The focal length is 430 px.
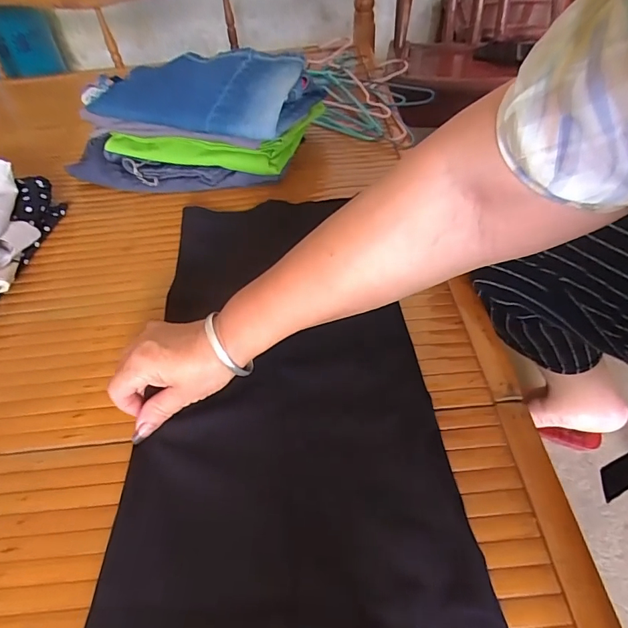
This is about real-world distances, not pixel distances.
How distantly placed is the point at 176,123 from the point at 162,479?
1.487ft

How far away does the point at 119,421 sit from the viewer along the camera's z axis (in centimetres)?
37.3

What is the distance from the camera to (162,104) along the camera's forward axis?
1.917ft

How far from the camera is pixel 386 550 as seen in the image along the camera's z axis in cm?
29.0

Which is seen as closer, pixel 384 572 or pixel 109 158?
pixel 384 572

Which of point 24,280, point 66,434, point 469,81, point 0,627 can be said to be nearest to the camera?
point 0,627

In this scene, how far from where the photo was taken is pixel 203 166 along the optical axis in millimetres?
598

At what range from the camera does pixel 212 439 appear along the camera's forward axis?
349mm

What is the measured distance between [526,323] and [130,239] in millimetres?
480

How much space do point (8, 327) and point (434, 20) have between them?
1.37 m

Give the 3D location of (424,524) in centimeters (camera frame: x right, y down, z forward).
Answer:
(7.7, 14.7, 29.7)

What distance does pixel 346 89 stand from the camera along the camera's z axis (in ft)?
2.58

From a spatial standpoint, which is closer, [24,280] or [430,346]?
[430,346]

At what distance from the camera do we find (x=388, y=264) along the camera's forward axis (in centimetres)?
28.1

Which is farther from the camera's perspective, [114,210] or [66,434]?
[114,210]

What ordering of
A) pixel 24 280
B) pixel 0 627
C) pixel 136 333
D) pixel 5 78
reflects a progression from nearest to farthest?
pixel 0 627, pixel 136 333, pixel 24 280, pixel 5 78

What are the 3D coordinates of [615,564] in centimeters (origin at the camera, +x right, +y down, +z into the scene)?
(39.2, 32.5, 54.9)

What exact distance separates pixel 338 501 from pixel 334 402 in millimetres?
80

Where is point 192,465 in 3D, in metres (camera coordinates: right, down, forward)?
(-0.096, 0.120, 0.338)

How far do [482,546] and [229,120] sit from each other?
52.0 cm

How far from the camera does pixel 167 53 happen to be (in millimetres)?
1428

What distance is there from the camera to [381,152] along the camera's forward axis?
2.196 ft

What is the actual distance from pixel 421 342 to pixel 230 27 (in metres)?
0.97
